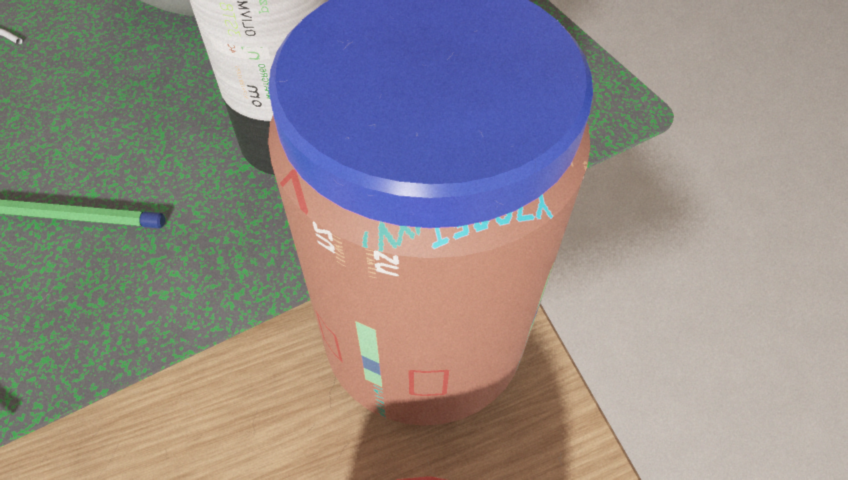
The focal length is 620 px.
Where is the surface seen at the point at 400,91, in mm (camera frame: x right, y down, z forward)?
(-6, -35, 146)

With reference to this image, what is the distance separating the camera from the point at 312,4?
25.2 cm

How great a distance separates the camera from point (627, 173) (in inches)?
57.80

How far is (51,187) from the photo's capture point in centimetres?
31.6

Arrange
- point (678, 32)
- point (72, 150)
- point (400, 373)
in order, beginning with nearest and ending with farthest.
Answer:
point (400, 373) < point (72, 150) < point (678, 32)

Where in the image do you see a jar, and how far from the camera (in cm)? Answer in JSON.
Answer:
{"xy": [428, 188], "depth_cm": 13.0}

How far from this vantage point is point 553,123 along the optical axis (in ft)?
0.460

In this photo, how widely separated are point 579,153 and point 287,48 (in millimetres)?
78

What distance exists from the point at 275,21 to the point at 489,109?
140 mm

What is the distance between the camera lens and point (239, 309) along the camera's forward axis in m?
0.277

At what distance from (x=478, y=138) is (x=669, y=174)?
57.25 inches

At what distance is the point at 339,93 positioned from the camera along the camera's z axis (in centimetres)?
14.5

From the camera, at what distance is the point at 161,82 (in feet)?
1.185

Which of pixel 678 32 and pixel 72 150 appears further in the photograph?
pixel 678 32

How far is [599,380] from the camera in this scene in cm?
117.3

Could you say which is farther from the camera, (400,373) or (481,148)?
(400,373)

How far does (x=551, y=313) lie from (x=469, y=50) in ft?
3.750

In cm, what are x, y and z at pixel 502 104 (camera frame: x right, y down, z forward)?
(1.8, -3.1, 14.4)
